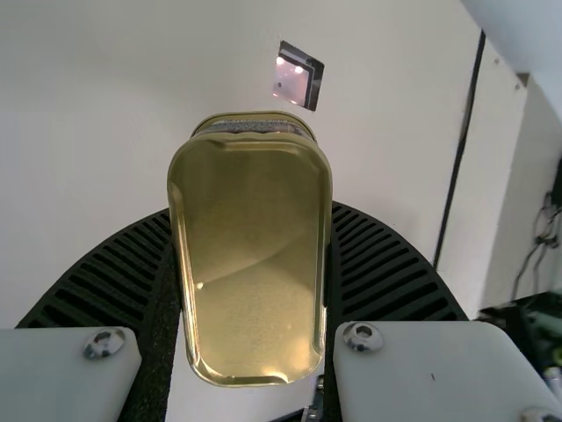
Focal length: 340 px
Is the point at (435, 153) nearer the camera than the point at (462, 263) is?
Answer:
yes
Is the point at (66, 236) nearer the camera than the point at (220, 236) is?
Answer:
no
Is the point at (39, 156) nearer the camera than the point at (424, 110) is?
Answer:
yes
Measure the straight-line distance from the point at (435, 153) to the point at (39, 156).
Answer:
0.520 meters
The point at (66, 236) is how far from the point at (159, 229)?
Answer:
0.156 meters
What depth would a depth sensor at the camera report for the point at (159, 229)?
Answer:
0.113 meters
